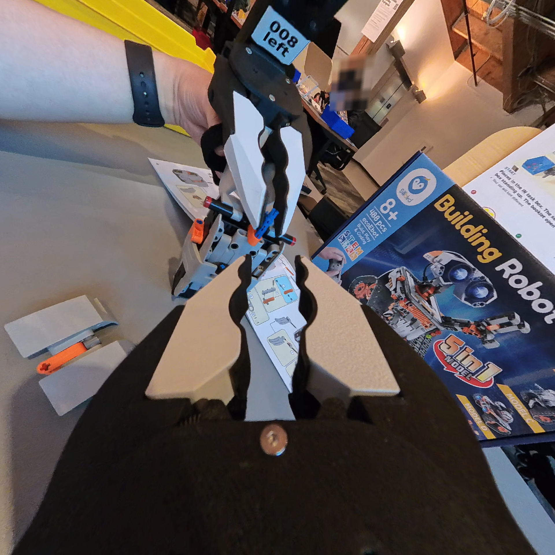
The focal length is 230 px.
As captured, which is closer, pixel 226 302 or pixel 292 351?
pixel 226 302

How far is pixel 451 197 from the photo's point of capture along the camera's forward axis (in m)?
0.273

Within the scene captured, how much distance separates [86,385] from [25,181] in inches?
7.76

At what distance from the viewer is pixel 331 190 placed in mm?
3646

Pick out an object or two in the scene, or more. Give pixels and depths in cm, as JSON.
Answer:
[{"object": "kit box", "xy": [435, 300], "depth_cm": 28.6}]

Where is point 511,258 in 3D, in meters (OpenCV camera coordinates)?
(0.238, -0.020, 0.237)

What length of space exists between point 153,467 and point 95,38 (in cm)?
29.5

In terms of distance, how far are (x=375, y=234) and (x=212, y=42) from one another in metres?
4.585

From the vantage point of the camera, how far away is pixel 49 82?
7.14 inches

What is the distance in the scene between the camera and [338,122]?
199.1 cm

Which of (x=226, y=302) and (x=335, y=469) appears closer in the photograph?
(x=335, y=469)

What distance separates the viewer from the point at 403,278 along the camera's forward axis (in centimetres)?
31.2

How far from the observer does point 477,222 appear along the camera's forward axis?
0.841 ft

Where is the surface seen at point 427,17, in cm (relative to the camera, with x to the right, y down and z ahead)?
(277.0, -480.2, 429.6)

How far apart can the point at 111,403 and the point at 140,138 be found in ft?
1.312

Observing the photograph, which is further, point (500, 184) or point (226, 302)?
point (500, 184)

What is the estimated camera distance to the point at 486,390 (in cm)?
25.3

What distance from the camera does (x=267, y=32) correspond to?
18.2 centimetres
